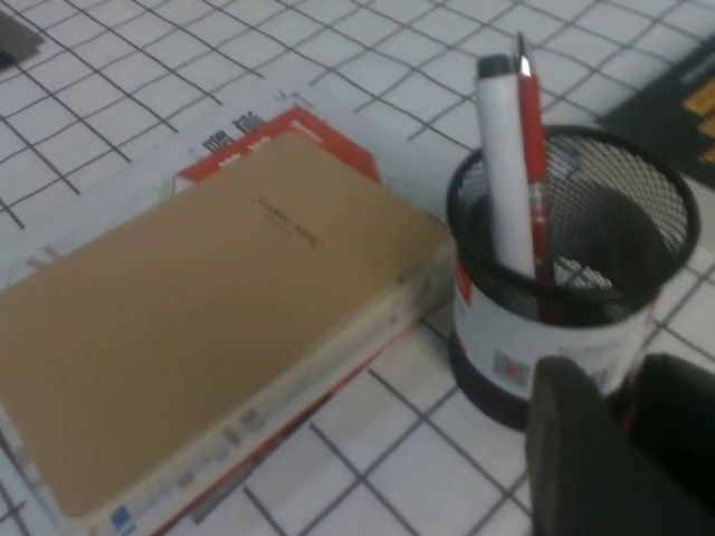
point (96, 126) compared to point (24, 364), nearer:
Point (24, 364)
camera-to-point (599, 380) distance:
272 mm
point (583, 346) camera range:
255 mm
